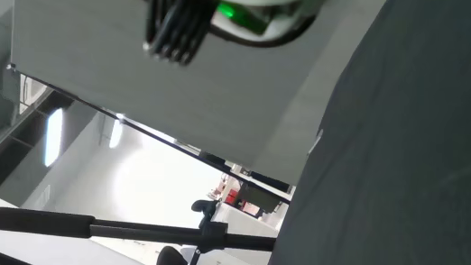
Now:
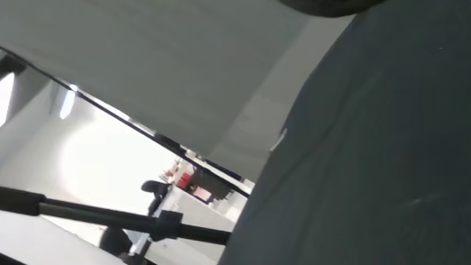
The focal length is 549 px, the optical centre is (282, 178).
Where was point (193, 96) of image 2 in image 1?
[231, 111]
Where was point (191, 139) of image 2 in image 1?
[232, 152]
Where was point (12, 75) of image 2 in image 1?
[60, 110]
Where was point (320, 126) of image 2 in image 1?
[354, 120]
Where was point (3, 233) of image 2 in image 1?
[63, 262]
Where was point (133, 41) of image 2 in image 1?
[168, 64]
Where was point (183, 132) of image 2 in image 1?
[223, 145]
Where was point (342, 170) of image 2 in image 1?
[377, 159]
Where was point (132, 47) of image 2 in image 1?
[168, 69]
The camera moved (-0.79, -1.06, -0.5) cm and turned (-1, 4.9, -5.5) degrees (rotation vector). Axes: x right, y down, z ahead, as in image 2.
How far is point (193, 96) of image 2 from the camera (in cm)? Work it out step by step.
In image 1: (231, 111)
Lens distortion: small
With the camera's turn undone = (231, 111) rotated by (1, -4.9, 5.5) degrees = (190, 94)
Parallax in x = 190 - 193 = -3 px, too small to triangulate
Estimated depth ≈ 192.8 cm
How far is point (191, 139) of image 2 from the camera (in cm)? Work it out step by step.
In image 1: (232, 152)
Lens distortion: small
With the camera's turn undone = (232, 152) rotated by (1, -4.9, 5.5) degrees = (187, 135)
Parallax in x = 187 - 191 = -4 px, too small to triangulate
Estimated depth ≈ 220.8 cm
